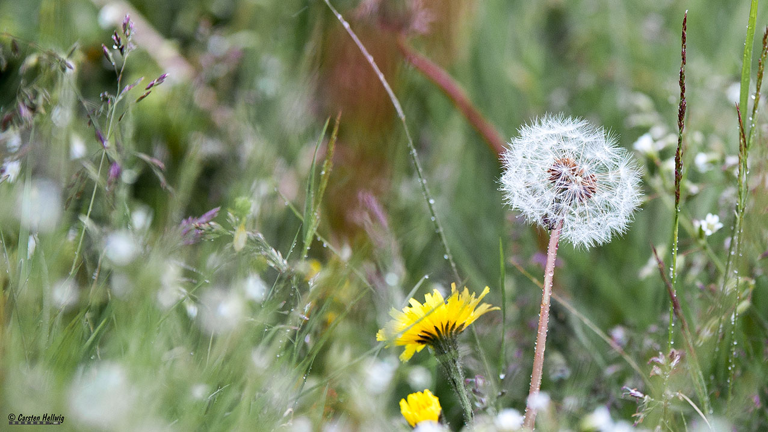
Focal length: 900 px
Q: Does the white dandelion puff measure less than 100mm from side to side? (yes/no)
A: yes
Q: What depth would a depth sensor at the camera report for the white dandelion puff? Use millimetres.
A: 275
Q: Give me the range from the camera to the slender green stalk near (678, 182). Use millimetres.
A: 262
